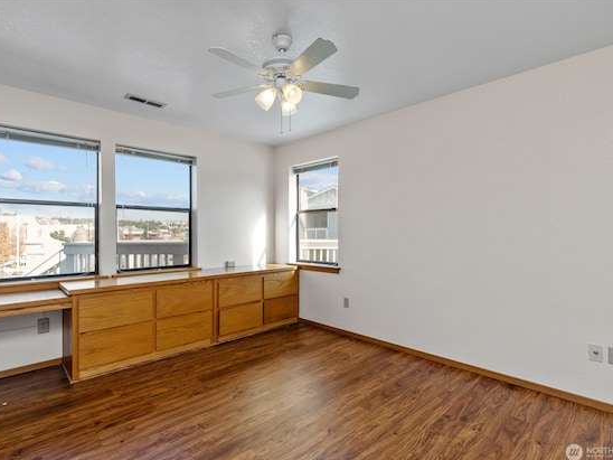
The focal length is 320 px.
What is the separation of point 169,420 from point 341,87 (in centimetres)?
250

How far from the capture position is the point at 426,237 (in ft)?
10.9

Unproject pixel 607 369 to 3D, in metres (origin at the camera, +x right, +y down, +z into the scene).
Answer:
(2.14, 0.99, 2.40)

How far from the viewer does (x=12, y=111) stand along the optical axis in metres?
2.79

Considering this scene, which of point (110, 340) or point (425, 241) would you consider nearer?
point (110, 340)

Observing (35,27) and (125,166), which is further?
(125,166)

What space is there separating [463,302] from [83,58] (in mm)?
3763

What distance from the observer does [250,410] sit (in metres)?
2.27

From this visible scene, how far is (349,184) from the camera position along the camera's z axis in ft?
13.1

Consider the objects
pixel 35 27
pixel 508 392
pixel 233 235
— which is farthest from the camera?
pixel 233 235

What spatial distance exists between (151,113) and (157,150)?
1.42ft

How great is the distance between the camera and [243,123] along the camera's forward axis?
12.6ft

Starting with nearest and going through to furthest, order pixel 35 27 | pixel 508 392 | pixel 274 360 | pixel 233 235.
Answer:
pixel 35 27 → pixel 508 392 → pixel 274 360 → pixel 233 235

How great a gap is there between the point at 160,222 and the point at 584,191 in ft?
13.4

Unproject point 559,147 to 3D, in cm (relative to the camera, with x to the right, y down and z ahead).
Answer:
(194, -64, 259)

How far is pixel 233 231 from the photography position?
4.47m

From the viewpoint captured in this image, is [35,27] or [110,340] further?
[110,340]

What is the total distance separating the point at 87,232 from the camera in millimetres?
3286

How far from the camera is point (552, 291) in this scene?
103 inches

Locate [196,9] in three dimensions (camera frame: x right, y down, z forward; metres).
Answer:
(-0.65, -1.29, 1.87)

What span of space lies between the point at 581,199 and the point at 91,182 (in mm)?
4397

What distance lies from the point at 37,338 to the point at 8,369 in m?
0.31

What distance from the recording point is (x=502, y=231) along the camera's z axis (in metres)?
2.86
